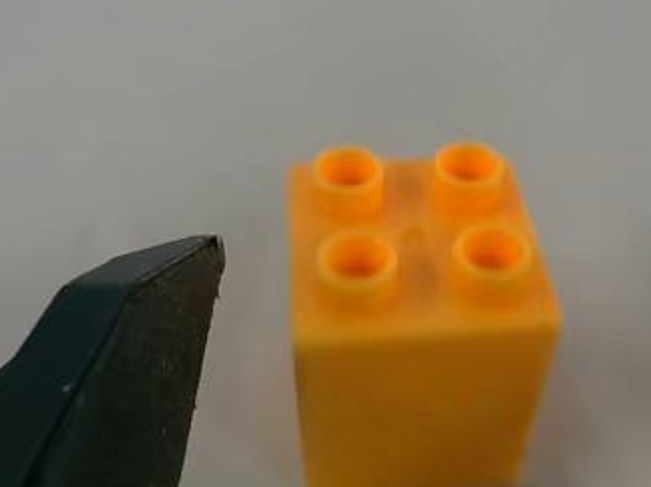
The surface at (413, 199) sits 0.110 m from the camera.
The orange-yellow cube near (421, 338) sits 0.093 m from the camera.
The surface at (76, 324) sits 0.073 m from the camera.
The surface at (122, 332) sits 0.073 m from the camera.
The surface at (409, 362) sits 0.096 m from the camera.
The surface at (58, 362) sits 0.069 m from the camera.
